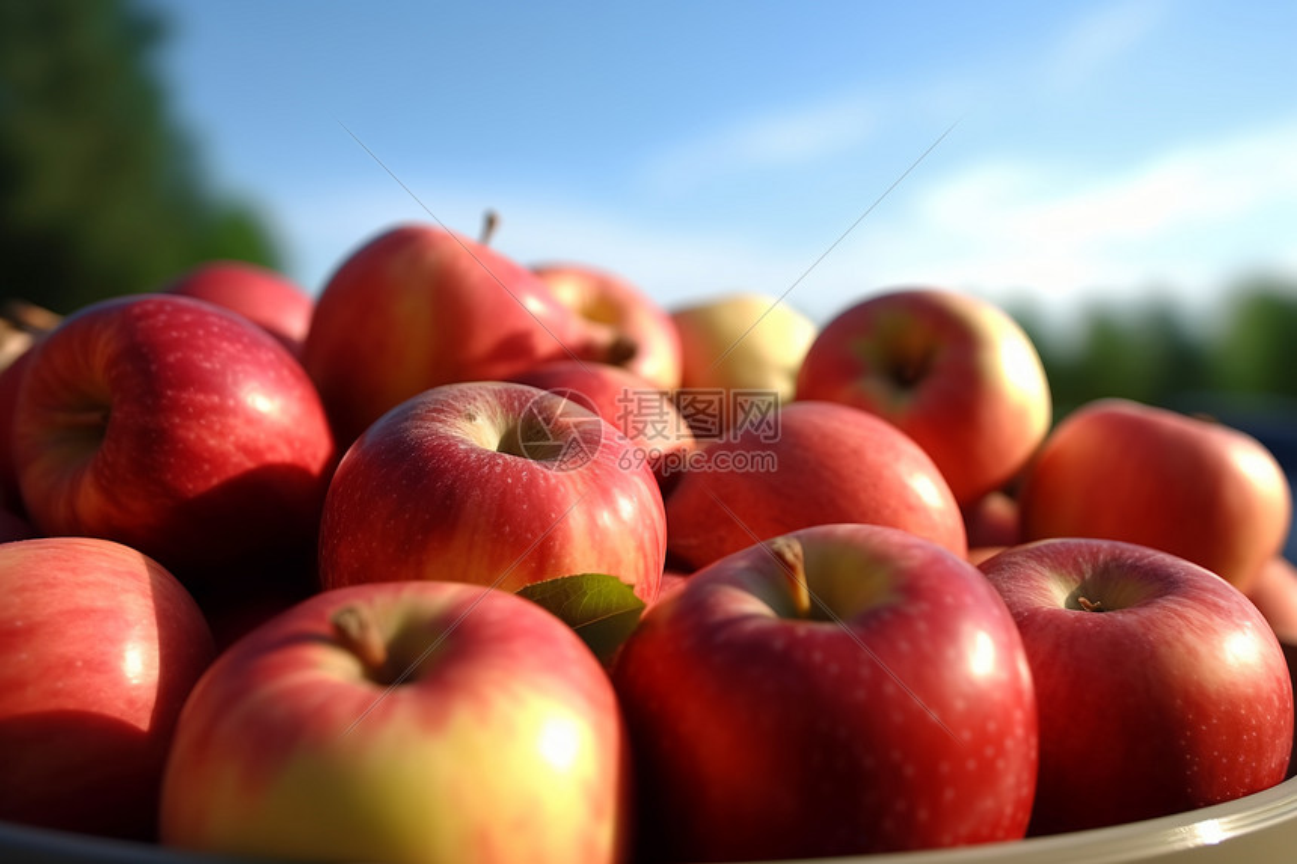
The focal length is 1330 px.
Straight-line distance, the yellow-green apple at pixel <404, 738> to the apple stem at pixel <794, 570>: 7.8 cm.
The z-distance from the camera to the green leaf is 26.2 cm.
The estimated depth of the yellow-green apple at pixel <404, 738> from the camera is 20.4 cm.
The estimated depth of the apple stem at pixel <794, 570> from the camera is 24.3 cm.
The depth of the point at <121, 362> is 31.7 cm.
